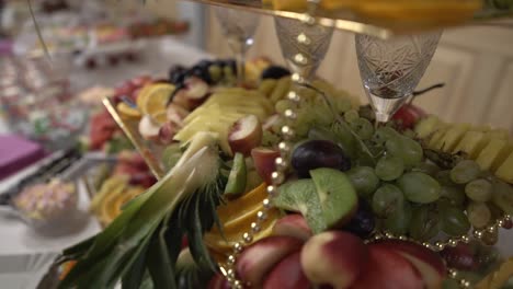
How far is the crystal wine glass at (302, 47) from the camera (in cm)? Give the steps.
Edge pixels: (273, 18), (333, 32)
Real span ≈ 9.7 cm
Apparent span = sqrt((333 - 273)^2 + (32 - 18)^2) = 62 px
Focal length ≈ 370 px
Depth = focal length * real span / apparent span = 370 * 9.7 / 62 = 57.9 cm
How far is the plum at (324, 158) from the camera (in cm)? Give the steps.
Edge pixels: (290, 162), (344, 152)
Real span ≈ 6.3 cm
Apparent span = sqrt((344 - 290)^2 + (162 - 152)^2) = 55 px
Depth = focal length * real span / apparent span = 370 * 6.3 / 55 = 42.4 cm
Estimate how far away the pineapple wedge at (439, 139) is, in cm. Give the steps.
Edge pixels: (445, 126), (437, 149)
Real span ≈ 3.6 cm
Apparent span = sqrt((445 - 437)^2 + (149 - 126)^2) = 24 px
Depth = focal length * real span / apparent span = 370 * 3.6 / 24 = 55.5 cm
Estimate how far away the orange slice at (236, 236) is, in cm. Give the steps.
Edge pixels: (207, 245), (277, 218)
Real span ≈ 9.2 cm
Apparent span = sqrt((277 - 207)^2 + (245 - 218)^2) = 75 px
Depth = focal length * real span / apparent span = 370 * 9.2 / 75 = 45.4 cm
